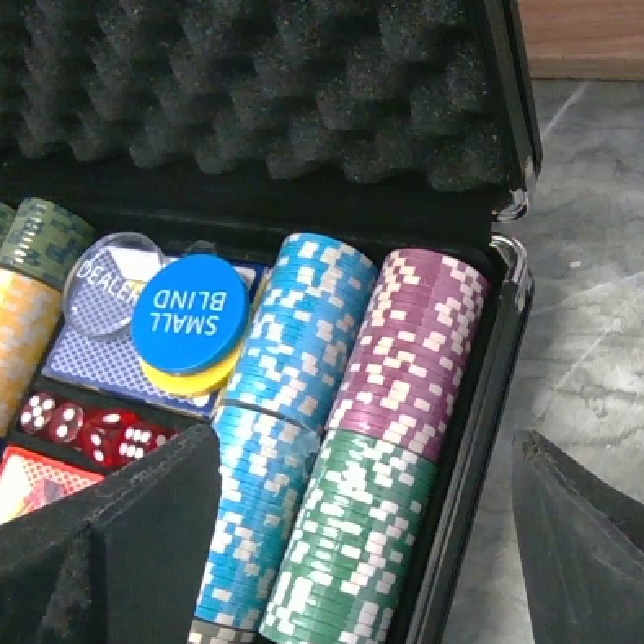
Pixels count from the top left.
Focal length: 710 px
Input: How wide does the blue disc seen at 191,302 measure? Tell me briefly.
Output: Around 4.8cm, I'd say.
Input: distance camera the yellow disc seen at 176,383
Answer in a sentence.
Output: That's 27.3cm.
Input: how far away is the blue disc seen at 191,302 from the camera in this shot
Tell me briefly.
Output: 27.6cm, roughly.
